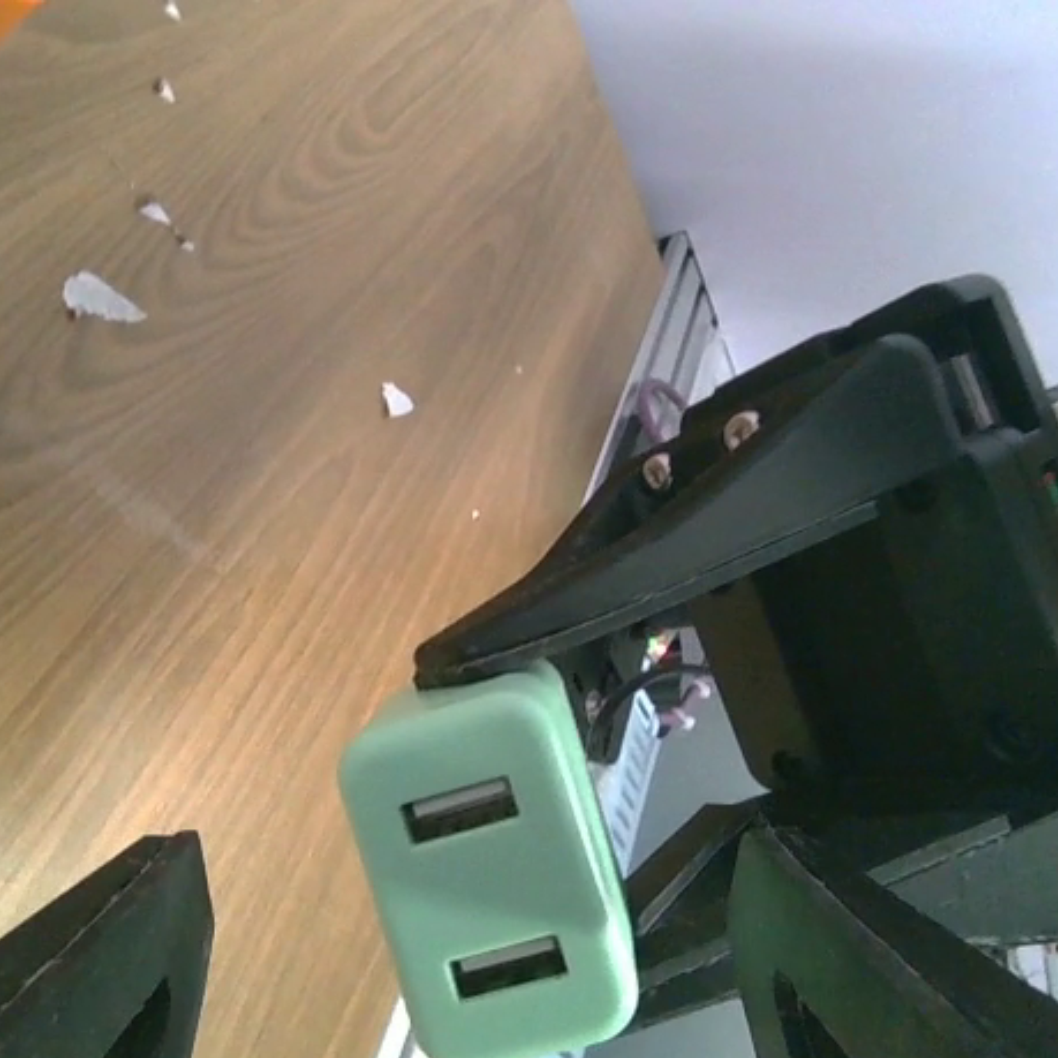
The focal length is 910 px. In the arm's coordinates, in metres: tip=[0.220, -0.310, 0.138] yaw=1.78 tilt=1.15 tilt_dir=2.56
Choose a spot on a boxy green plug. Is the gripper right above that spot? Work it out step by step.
Boxy green plug: at (469, 789)
Going straight down, the gripper lands at: (443, 885)
Error right in the image ~ 0.002 m
Error up in the image ~ 0.010 m
Image right, in the arm's axes = (cos(yaw), sin(yaw)) = (cos(1.78), sin(1.78)) = (-0.208, 0.978)
Image up, in the arm's axes = (-sin(yaw), cos(yaw)) = (-0.978, -0.208)
Move = error right * image right + error up * image up = 0.002 * (-0.208, 0.978) + 0.010 * (-0.978, -0.208) = (-0.010, 0.000) m
Target = tip + move = (0.220, -0.310) + (-0.010, 0.000) = (0.210, -0.310) m
Distance to move = sqrt((-0.010)**2 + 0.000**2) = 0.010 m
Lined up (within 0.02 m)? 0.010 < 0.02, so yes
